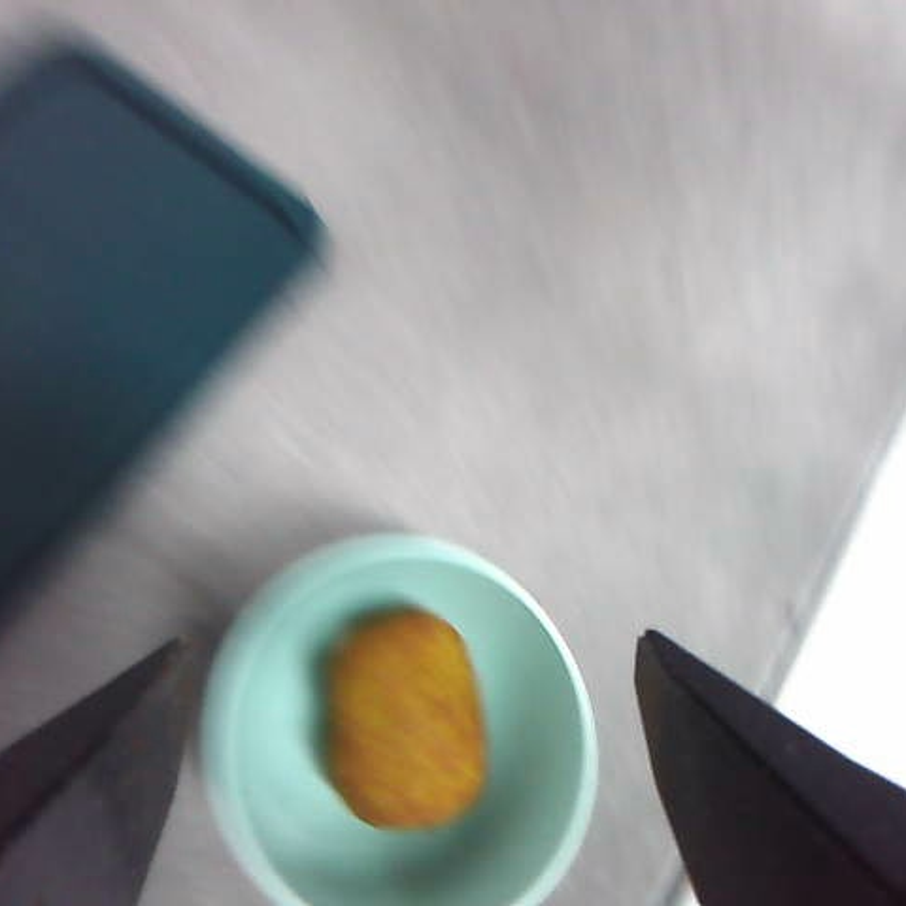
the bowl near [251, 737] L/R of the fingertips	Left.
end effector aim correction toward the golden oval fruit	Left by 1 centimetre; down by 11 centimetres.
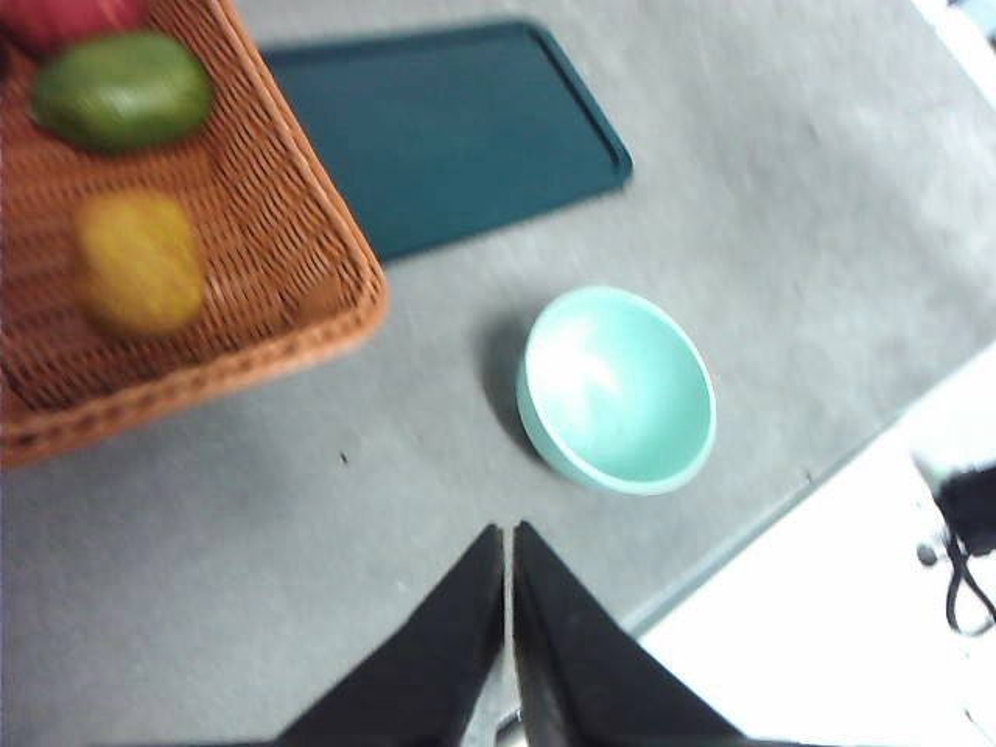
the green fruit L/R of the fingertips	Left.
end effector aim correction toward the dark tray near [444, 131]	Left by 5 centimetres; up by 6 centimetres.
